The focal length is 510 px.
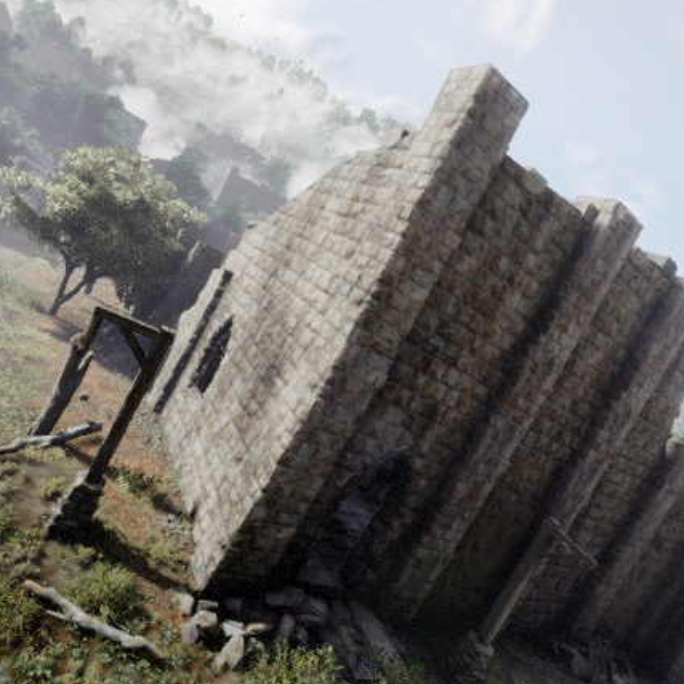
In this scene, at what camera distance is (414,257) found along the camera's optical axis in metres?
10.4

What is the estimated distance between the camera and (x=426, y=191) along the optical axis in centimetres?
1000

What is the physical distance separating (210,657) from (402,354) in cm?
698

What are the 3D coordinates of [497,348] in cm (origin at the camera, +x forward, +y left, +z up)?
(1268, -391, -15)

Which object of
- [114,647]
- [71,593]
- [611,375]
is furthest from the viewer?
[611,375]

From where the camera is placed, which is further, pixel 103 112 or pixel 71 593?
pixel 103 112

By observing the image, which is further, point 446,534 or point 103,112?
point 103,112

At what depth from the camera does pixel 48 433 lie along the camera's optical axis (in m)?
14.1

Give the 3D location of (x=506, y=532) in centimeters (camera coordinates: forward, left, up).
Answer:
(1526, -497, -570)

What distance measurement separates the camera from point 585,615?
1839 centimetres

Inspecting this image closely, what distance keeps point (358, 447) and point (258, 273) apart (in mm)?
7355

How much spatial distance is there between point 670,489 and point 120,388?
20528 millimetres

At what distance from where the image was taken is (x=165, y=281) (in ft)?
81.4

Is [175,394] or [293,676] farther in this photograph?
[175,394]

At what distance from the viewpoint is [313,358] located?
36.8ft

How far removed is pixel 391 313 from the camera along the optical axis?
1062cm

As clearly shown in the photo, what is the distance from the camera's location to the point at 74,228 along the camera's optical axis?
860 inches

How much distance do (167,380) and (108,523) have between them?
25.1 ft

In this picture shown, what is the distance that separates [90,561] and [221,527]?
2596 mm

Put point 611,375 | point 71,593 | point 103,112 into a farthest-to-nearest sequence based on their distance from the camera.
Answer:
point 103,112, point 611,375, point 71,593

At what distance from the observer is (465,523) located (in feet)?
45.2

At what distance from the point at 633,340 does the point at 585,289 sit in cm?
349

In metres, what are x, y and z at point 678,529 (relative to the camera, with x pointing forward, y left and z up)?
(19.82, -13.30, -7.37)
